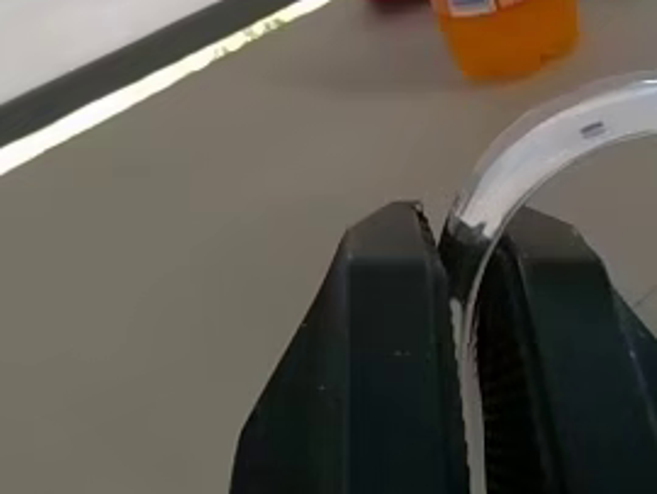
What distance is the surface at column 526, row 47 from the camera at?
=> I'd estimate 40.1 centimetres.
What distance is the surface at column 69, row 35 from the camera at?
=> I'd estimate 68.7 centimetres.
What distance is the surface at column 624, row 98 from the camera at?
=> I'd estimate 8.6 centimetres.
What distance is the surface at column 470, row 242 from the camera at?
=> I'd estimate 8.6 centimetres.
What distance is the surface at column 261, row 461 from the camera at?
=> I'd estimate 6.8 centimetres.
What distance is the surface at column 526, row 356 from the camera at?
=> I'd estimate 7.2 centimetres.
